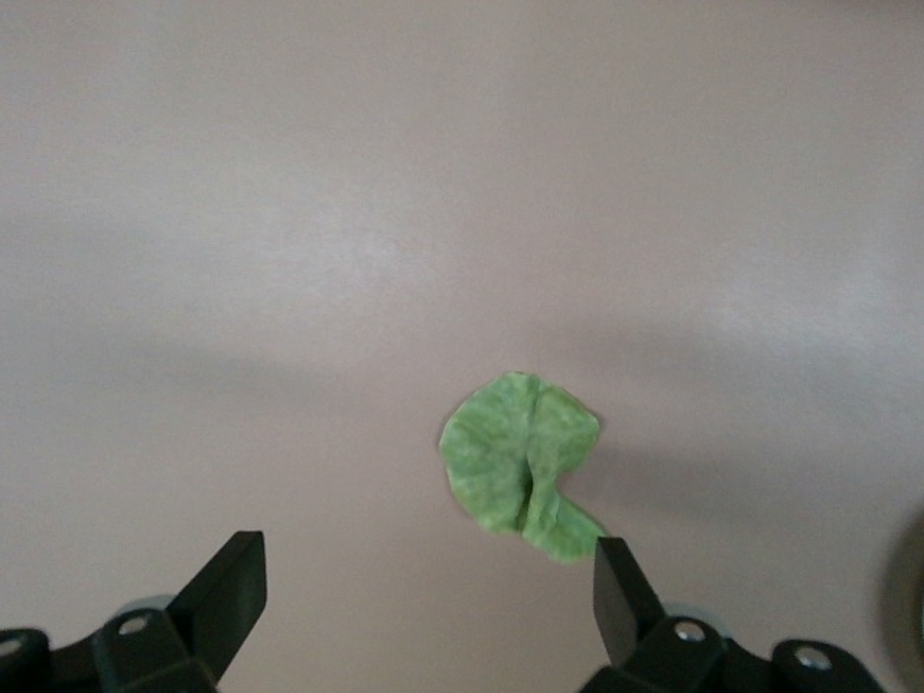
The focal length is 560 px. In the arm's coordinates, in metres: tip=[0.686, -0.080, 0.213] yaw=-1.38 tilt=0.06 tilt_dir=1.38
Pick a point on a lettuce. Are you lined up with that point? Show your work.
Lettuce: at (497, 461)
Where the gripper would land: (471, 423)
Gap right in the picture ≈ 0.017 m
Gap up in the picture ≈ -0.026 m
Picture right, in the arm's axes = (cos(yaw), sin(yaw)) = (cos(-1.38), sin(-1.38)) = (0.190, -0.982)
Picture up, in the arm's axes = (-sin(yaw), cos(yaw)) = (0.982, 0.190)
Move = gap right · picture right + gap up · picture up = 0.017 · (0.190, -0.982) + (-0.026) · (0.982, 0.190) = (-0.022, -0.022) m
Goal = tip + move = (0.686, -0.080) + (-0.022, -0.022) = (0.664, -0.102) m
Length of the move = √((-0.022)² + (-0.022)²) = 0.031 m
Lined up (within 0.02 m)? 0.031 ≥ 0.02, so no
